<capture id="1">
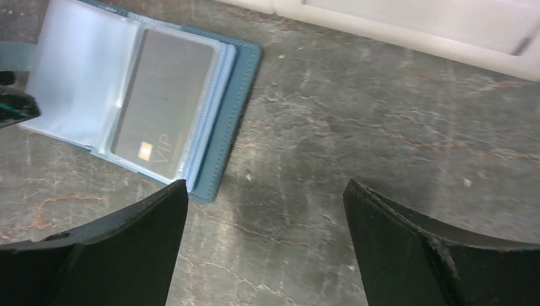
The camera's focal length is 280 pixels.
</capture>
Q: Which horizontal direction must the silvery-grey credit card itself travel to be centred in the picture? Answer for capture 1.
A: right
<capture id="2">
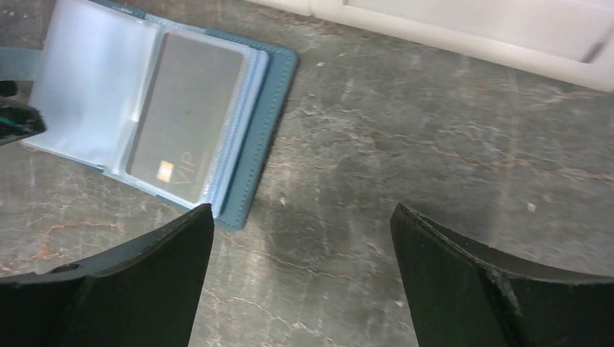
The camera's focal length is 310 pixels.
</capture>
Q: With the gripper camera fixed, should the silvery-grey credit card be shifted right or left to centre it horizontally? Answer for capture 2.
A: right
